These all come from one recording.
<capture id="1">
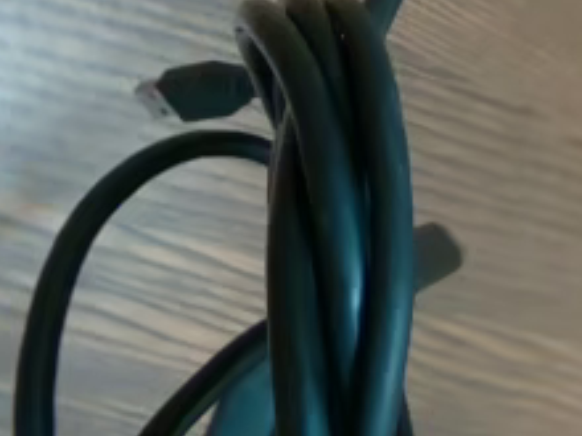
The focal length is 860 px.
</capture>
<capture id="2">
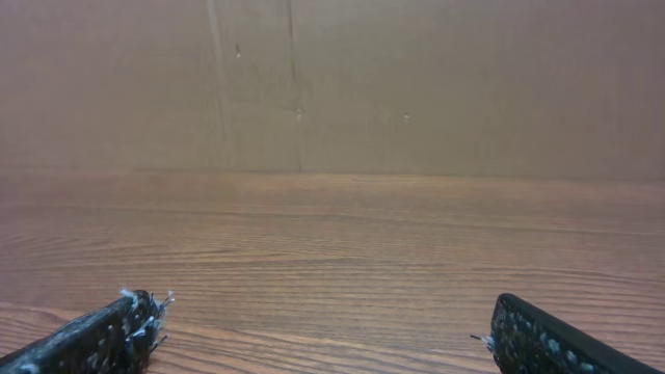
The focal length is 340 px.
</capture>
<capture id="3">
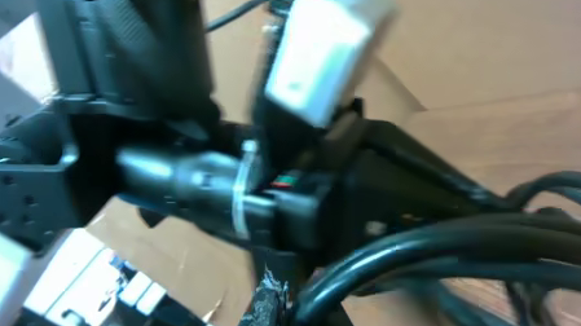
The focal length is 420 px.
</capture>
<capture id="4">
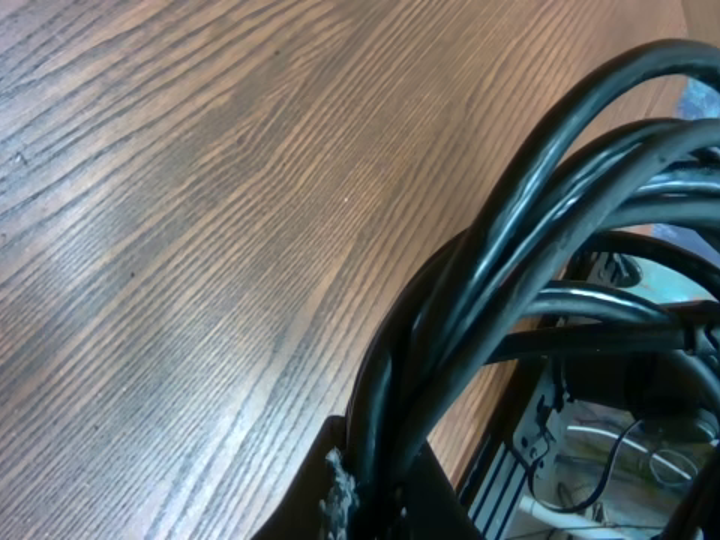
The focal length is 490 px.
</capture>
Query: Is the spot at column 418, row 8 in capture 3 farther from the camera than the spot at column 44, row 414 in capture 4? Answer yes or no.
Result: yes
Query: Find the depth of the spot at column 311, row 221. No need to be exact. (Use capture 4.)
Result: ~29 cm
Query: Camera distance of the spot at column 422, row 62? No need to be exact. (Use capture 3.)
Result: ~93 cm
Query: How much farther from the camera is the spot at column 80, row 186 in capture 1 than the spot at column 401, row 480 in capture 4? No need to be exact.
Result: 27 cm
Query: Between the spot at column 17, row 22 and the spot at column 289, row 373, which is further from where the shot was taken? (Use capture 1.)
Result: the spot at column 17, row 22
